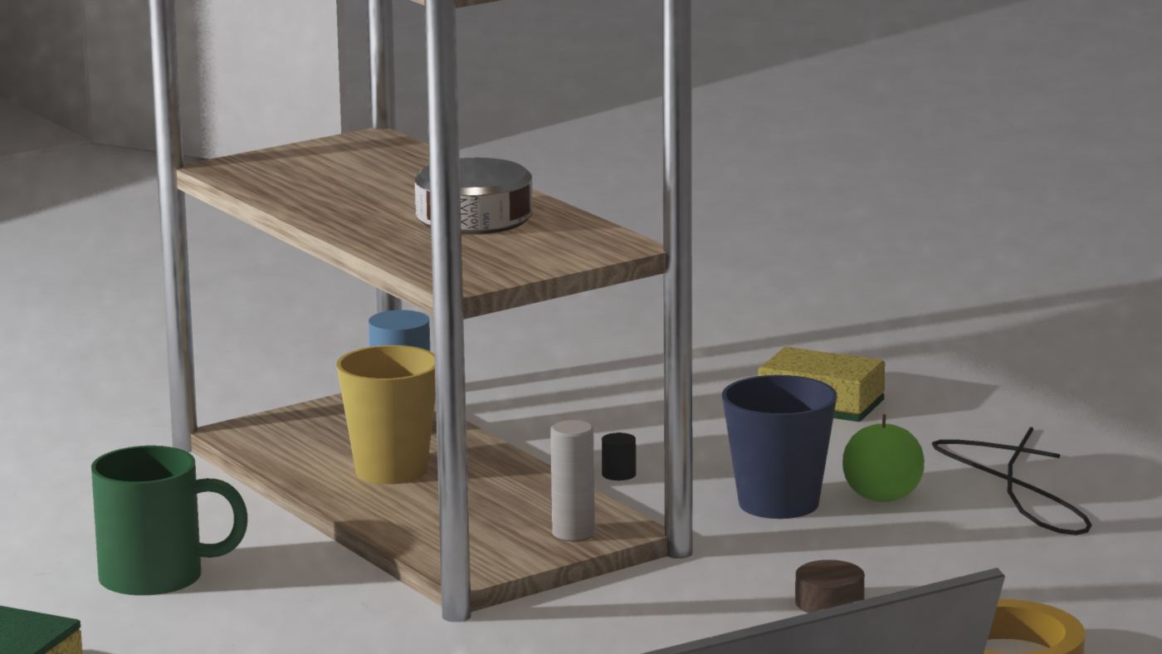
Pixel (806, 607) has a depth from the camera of 7.8 feet.
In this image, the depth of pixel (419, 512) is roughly 8.3 feet.
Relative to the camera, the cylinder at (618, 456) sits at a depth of 8.6 feet.
